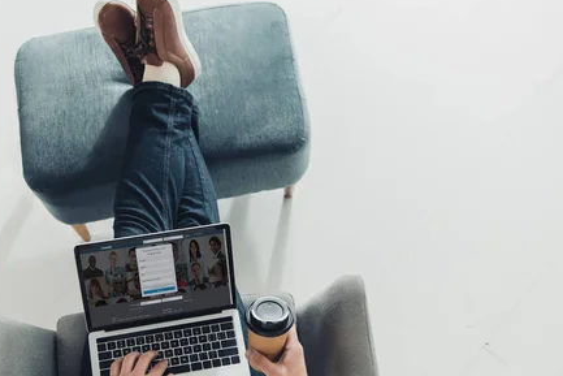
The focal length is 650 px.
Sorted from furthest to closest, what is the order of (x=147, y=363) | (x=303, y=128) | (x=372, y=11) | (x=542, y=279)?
(x=372, y=11)
(x=542, y=279)
(x=303, y=128)
(x=147, y=363)

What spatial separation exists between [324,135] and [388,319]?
20.3 inches

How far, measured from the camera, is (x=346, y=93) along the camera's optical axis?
180 cm

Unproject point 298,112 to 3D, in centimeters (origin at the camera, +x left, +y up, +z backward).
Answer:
(-4, 16, -136)

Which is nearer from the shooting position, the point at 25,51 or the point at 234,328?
the point at 234,328

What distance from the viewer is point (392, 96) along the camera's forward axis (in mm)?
1791

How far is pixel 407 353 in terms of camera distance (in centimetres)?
154

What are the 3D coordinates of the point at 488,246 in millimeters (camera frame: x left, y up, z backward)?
(-523, -148, -1638)

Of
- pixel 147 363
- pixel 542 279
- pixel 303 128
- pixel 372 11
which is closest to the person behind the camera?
pixel 147 363

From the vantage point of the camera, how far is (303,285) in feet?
5.27

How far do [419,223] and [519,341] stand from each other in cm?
37

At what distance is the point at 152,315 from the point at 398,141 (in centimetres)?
89

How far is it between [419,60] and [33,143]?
3.46ft

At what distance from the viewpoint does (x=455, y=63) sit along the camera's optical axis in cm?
183

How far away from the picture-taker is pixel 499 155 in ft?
5.67

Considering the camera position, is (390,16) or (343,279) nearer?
(343,279)

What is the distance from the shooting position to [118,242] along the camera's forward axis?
105cm

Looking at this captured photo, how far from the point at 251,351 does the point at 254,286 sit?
1.99 feet

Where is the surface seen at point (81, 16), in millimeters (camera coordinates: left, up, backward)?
(579, 496, -1895)

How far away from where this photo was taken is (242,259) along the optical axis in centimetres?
162

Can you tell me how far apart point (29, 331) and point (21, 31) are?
110 cm

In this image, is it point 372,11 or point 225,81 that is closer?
point 225,81

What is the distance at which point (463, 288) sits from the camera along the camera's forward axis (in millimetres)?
1601
